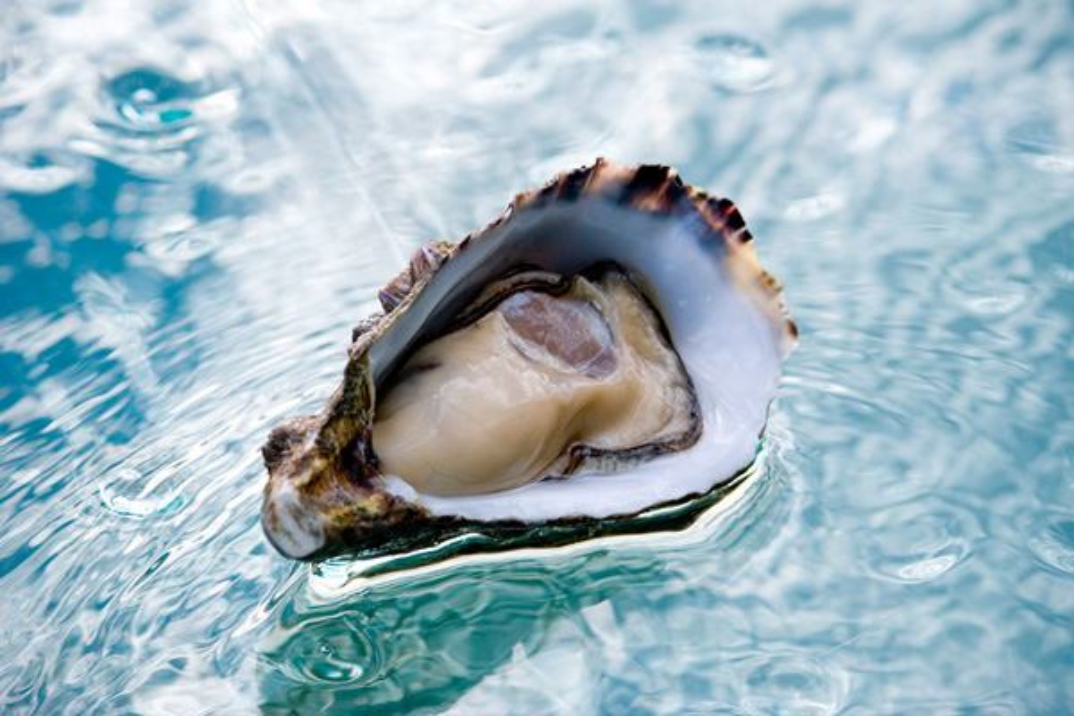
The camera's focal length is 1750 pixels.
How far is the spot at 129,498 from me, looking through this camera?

290 mm.

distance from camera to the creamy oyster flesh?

277 mm.

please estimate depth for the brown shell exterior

256 mm.

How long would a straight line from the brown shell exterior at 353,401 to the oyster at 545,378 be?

37 mm.

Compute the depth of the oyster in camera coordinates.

279 mm.

